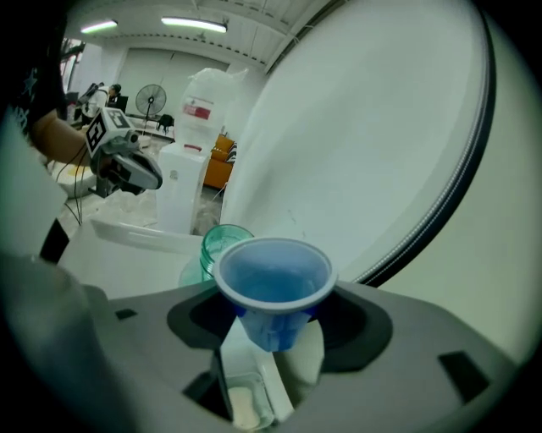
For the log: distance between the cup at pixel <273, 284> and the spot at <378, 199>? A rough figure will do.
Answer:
About 132 millimeters.
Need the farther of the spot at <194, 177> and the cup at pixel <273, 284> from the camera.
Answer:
The spot at <194, 177>.
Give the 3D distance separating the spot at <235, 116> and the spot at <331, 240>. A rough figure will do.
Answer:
About 3938 millimeters.
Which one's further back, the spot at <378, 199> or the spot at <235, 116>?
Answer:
The spot at <235, 116>.
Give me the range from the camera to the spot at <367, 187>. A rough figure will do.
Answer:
About 124 millimeters.
